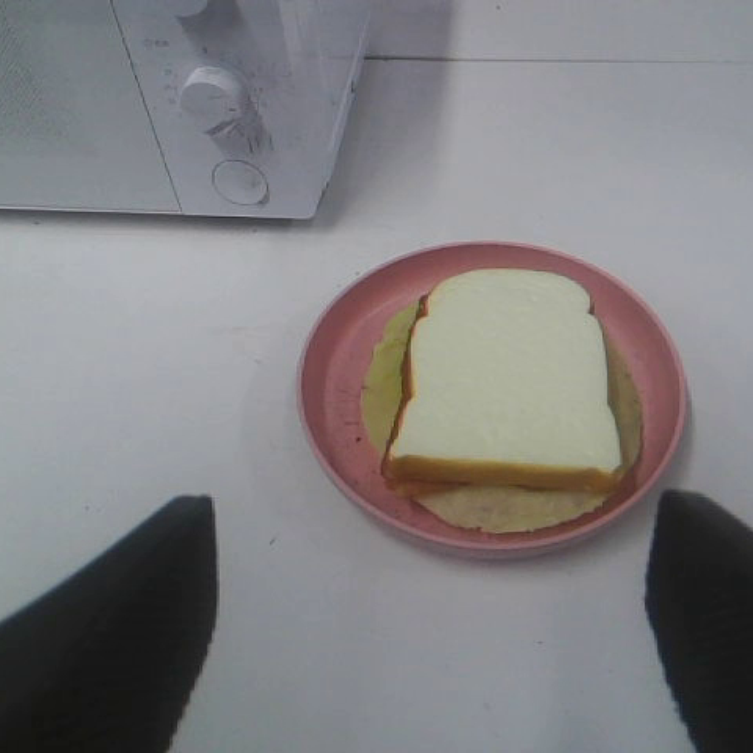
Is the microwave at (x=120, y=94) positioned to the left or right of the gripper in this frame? left
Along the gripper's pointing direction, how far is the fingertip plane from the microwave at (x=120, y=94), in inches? The microwave at (x=120, y=94) is 15.8 in ahead.
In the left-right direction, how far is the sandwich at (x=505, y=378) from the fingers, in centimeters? Close to 4.2 cm right.
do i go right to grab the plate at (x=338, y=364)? No.
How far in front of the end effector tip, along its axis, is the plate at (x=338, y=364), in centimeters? It's 32.3 cm.
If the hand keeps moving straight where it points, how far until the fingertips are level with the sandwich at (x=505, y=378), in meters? 0.263 m.
